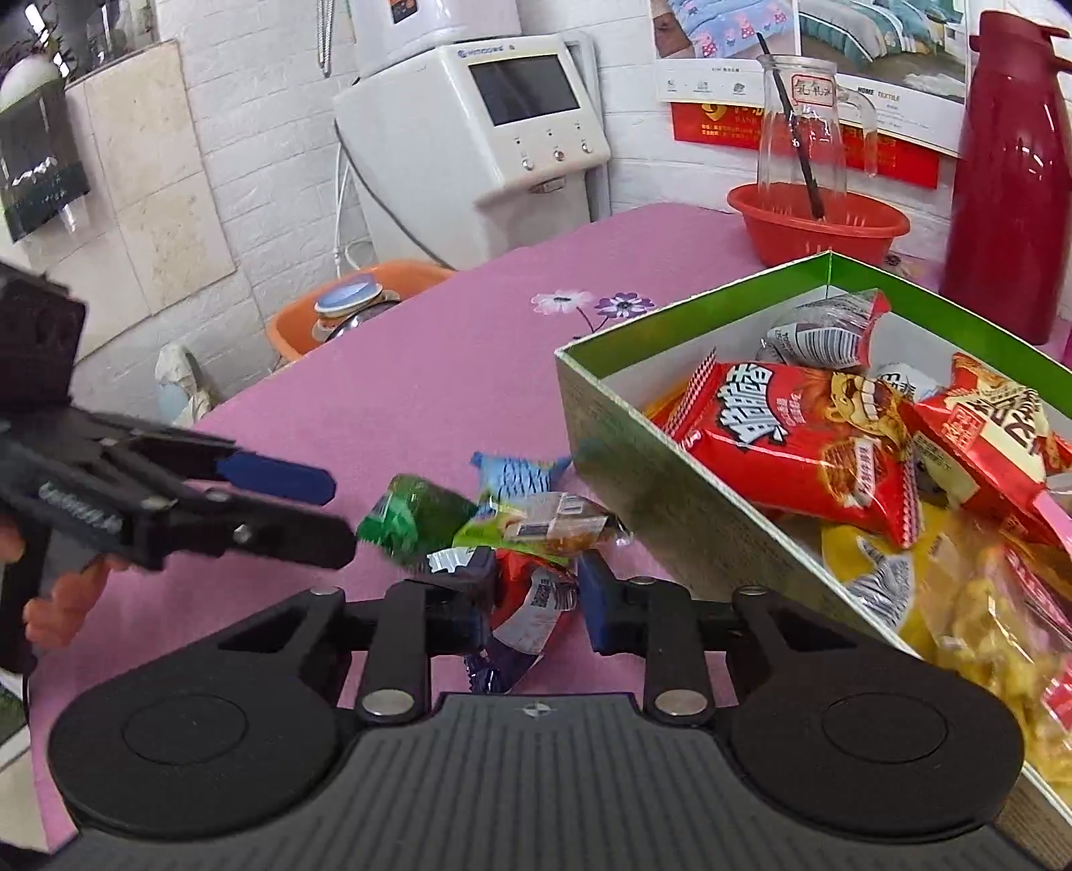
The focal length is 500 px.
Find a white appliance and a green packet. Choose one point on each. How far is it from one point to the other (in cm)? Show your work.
White appliance: pixel (474, 140), depth ≈ 54.2 cm
Green packet: pixel (415, 521), depth ≈ 19.8 cm
Offset in the image plane ≈ 40.7 cm
Depth offset = 54.2 - 19.8 = 34.4 cm
Straight-line distance = √(offset in the image plane² + depth offset²) = √(40.7² + 34.4²) = 53.3 cm
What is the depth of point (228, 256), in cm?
80.2
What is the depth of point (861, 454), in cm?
15.3
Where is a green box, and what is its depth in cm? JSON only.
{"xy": [716, 545], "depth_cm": 15.2}
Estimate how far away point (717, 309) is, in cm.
24.3
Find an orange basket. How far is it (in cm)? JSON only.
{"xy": [779, 237], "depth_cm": 37.9}
